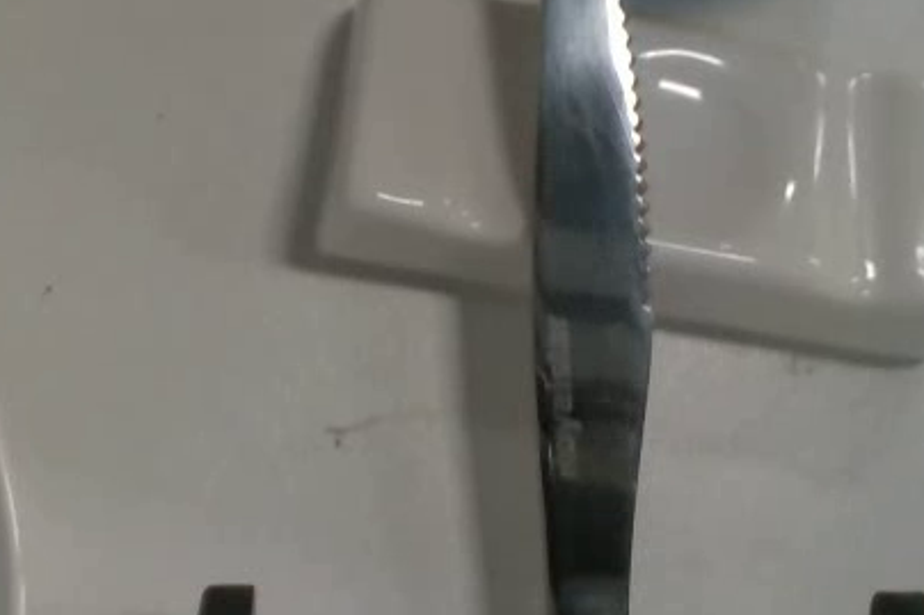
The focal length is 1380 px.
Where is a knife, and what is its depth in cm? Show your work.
Pixel: (591, 293)
Endpoints: (536, 349), (650, 349)
Apparent size = 650 - 536 = 114 px
Actual size: about 1.7 cm
Distance from the camera = focal length * actual size / apparent size = 1380 * 1.7 / 114 = 20.6 cm
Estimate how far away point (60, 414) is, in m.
0.215
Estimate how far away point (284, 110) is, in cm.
22.5
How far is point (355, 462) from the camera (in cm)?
21.8
